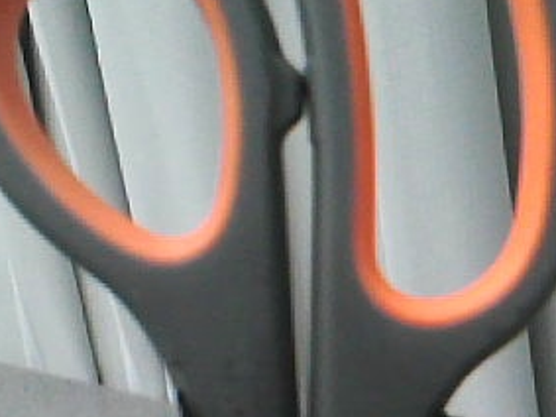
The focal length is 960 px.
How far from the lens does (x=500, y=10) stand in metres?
0.465

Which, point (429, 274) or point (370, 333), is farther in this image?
point (429, 274)

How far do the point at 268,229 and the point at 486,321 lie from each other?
0.030 m

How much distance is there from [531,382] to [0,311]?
44.7 cm

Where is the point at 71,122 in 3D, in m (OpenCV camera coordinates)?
(-0.134, -0.055, 0.634)

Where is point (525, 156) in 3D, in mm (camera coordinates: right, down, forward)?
(34, -7, 132)

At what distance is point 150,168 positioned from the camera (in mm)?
610

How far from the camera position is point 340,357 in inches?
4.57

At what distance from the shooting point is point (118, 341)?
69.9 centimetres

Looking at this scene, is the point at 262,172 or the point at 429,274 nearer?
the point at 262,172

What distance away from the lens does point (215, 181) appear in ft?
1.923

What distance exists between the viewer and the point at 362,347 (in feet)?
0.380

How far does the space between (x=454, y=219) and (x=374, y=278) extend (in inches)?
14.47

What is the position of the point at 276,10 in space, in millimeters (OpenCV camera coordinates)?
(-1, -114, 559)

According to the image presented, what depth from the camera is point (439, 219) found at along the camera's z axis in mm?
484

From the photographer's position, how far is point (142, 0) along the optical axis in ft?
1.892

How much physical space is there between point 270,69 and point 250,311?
0.032m

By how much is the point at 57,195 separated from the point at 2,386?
648 mm

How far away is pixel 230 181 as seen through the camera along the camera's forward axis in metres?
0.122

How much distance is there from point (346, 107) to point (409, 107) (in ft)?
1.161
